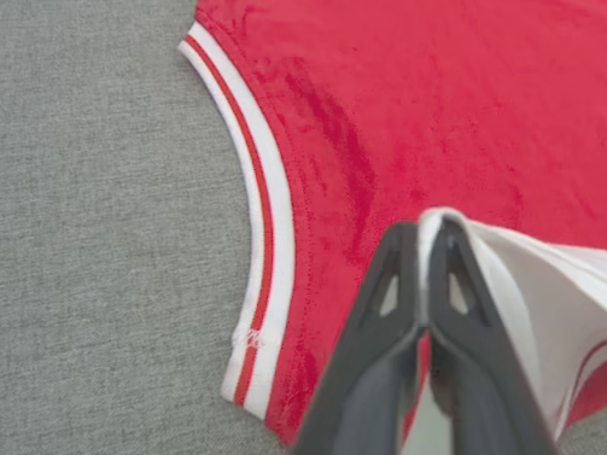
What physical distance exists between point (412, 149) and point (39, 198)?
14.3 centimetres

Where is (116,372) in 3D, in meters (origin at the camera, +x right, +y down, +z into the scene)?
(-0.059, 0.046, 0.203)

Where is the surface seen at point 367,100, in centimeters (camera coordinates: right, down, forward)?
(2.8, -5.6, 25.5)

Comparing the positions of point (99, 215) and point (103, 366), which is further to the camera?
point (99, 215)

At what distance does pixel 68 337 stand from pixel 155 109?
3.87 inches

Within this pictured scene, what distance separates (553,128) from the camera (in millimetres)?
253

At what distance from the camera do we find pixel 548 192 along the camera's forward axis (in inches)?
9.27

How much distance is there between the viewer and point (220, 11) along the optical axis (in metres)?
0.278

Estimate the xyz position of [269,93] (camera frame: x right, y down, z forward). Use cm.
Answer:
(-1.4, -5.8, 25.7)

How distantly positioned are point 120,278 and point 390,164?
109 millimetres

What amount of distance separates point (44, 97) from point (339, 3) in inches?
5.53

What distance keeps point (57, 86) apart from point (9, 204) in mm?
58

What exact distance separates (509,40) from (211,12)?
0.478ft

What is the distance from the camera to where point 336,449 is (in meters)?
0.063

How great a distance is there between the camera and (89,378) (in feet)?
0.661

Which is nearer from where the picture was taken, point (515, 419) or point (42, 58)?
point (515, 419)

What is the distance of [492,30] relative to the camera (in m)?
0.287

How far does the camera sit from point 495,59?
275 mm

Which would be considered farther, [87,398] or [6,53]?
[6,53]

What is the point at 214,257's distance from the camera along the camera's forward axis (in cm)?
22.2

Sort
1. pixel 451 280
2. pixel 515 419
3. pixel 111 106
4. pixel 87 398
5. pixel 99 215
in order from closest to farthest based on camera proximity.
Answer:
pixel 515 419
pixel 451 280
pixel 87 398
pixel 99 215
pixel 111 106

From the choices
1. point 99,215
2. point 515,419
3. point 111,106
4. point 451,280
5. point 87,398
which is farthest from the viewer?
point 111,106

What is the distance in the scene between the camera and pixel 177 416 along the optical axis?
0.197 metres
